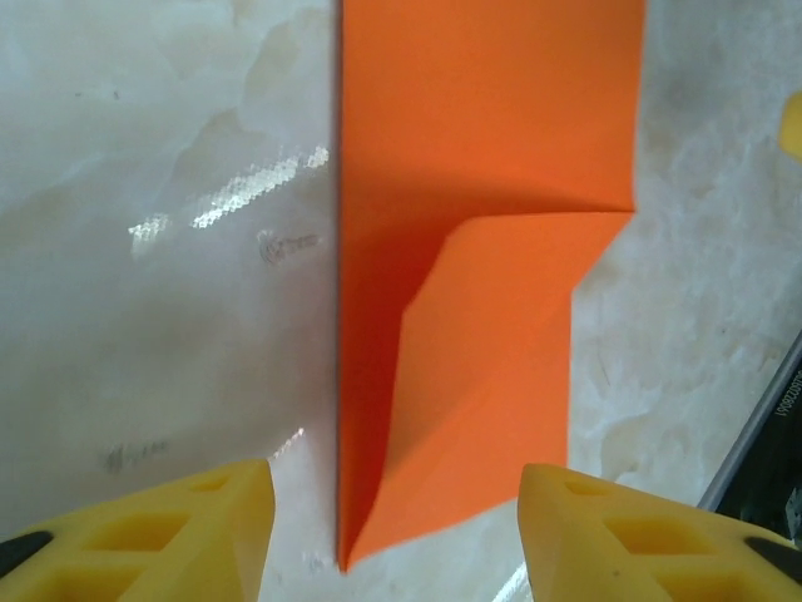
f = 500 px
If the gripper moves 20 cm in the direction it points, is it still short of the orange paper at (489, 112), or not?
[A] Yes [B] No
[B]
Would the gripper have to move left or right to meet the orange paper at (489, 112)?
[A] left [B] right
[B]
wrist view, fingers at the orange paper at (489, 112), up or down?
[A] down [B] up
[B]
